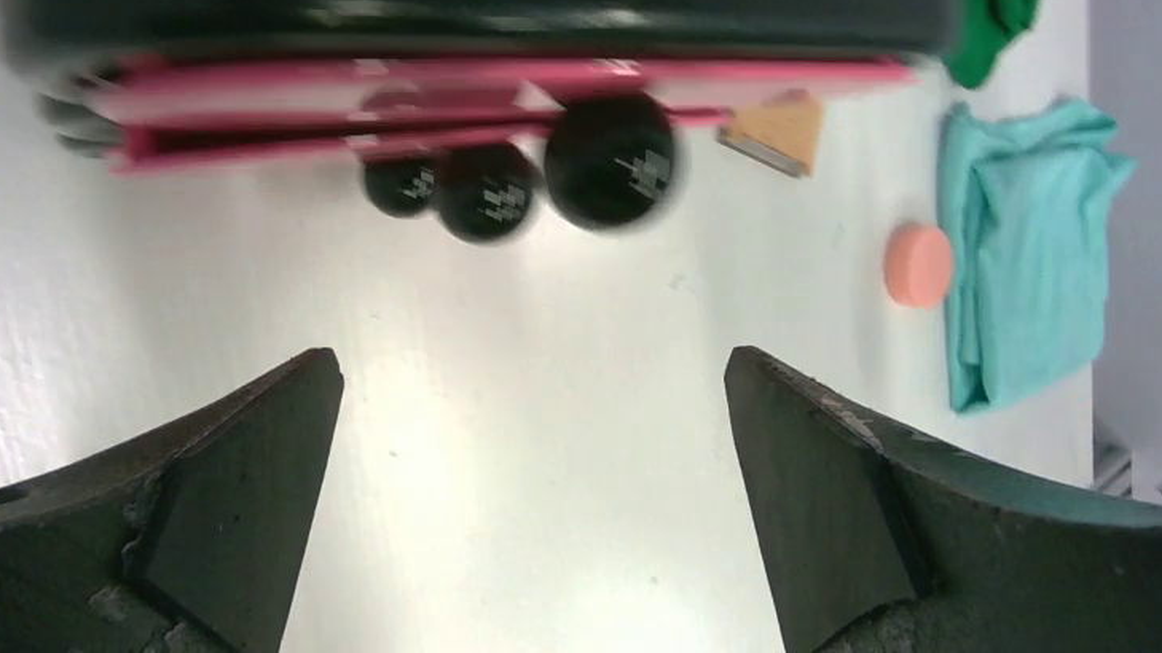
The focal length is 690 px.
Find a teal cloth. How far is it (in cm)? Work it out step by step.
Location: (1033, 175)
Opposite edges: (1035, 116), (1043, 387)
Size in pixels = √((1043 - 1035)² + (387 - 116)²) = 271 px
Physical size ≈ 21.6 cm
Distance from the camera = focal length × physical size / size in pixels = 690 × 21.6 / 271 = 55.0 cm
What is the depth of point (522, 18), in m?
0.098
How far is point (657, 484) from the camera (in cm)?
36.0
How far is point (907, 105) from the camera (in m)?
0.453
